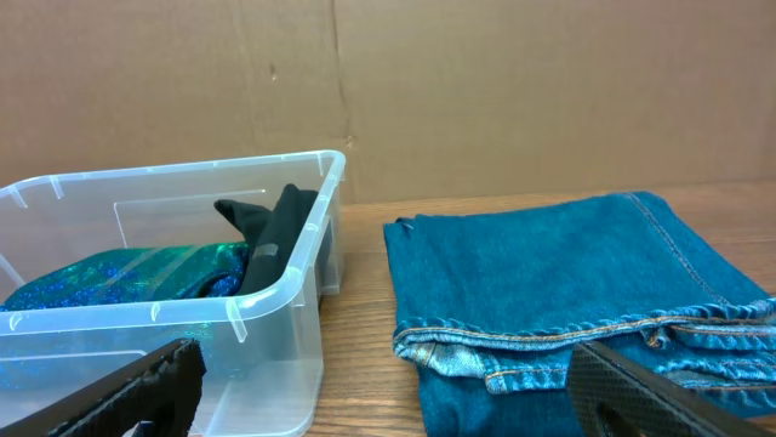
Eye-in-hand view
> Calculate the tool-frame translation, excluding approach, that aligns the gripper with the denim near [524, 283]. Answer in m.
0.118 meters to the right / 0.120 meters down
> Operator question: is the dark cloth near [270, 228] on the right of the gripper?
No
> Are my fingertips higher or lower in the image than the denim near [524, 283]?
Lower
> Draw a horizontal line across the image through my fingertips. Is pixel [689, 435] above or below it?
Below
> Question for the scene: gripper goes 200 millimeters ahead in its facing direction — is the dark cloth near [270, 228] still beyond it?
Yes
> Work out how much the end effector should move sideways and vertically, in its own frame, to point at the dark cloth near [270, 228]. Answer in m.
0.107 meters to the left / 0.090 meters down
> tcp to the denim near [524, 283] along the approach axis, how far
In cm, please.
21.1 centimeters
